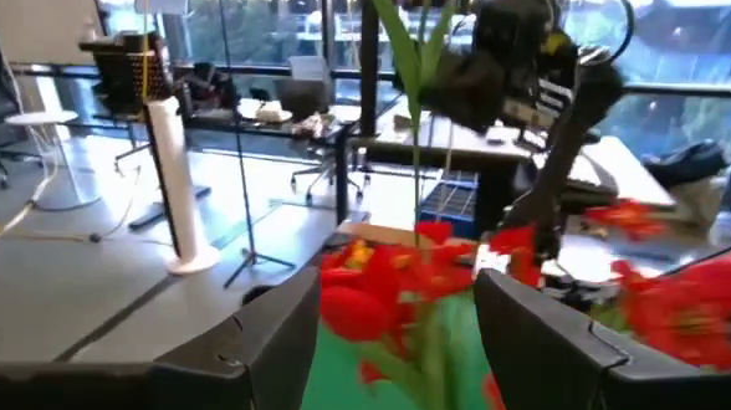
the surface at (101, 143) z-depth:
425.0 centimeters
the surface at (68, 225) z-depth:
279.2 centimeters
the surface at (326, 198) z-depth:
322.4 centimeters
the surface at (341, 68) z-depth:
338.6 centimeters
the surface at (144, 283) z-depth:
217.9 centimeters
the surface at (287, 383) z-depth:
7.3 centimeters
